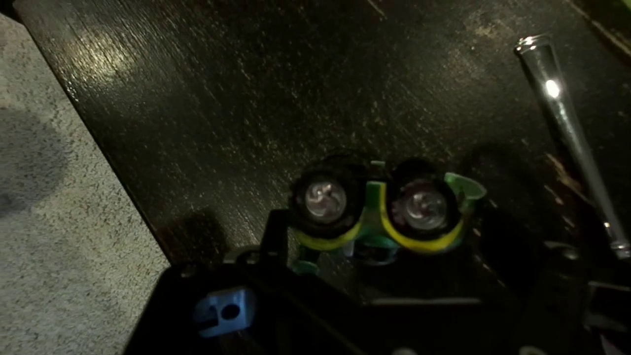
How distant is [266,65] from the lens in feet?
0.729

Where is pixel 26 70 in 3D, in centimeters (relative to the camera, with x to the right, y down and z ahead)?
(-62.5, -23.5, 77.6)

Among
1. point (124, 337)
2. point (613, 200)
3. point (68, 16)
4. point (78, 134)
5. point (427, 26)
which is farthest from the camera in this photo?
point (78, 134)

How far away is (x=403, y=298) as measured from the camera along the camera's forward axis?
0.190 m

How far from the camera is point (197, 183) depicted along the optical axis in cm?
22.2

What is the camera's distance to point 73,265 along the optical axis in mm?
696

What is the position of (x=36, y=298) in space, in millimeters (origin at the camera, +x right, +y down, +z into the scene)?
(-549, 231, 706)

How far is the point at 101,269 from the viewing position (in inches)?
26.82

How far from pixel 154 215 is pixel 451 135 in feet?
0.599

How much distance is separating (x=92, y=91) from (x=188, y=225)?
0.393ft

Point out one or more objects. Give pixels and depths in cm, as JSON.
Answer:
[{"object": "table", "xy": [247, 98], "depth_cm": 22.2}]

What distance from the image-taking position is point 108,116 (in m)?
0.242

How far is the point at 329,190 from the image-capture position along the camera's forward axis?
0.139 metres

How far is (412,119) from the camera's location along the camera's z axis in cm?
20.0

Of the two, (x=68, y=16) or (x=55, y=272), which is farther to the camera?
(x=55, y=272)

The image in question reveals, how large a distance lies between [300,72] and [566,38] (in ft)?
0.468

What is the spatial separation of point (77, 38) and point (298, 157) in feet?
0.614

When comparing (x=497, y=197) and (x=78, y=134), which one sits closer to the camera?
(x=497, y=197)
